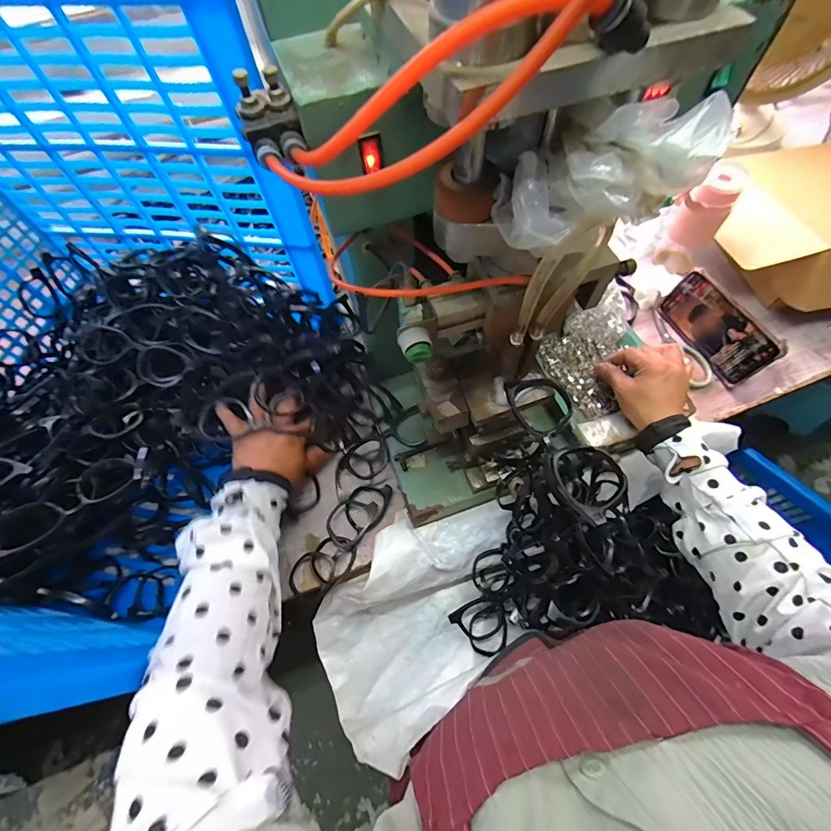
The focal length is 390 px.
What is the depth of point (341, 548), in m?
0.460
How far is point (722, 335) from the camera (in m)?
0.547
